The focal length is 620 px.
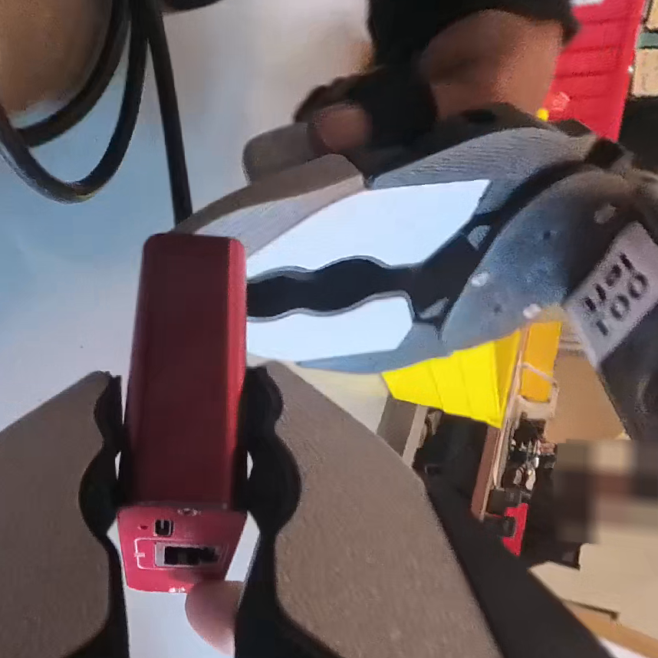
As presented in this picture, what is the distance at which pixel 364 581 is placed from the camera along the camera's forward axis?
0.077 meters

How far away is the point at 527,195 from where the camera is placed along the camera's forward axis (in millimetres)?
202

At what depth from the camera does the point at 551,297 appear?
250mm

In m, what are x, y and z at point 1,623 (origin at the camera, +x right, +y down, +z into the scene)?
(-0.038, 0.034, 0.061)

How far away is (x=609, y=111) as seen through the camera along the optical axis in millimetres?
946

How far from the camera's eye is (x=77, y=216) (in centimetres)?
19.9

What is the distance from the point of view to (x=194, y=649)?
0.987 ft

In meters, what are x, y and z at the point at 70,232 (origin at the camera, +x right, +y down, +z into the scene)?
(-0.086, -0.031, 0.196)

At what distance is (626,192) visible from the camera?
8.92 inches

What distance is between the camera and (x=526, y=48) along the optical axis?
0.240 meters

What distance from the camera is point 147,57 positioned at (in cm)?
21.5
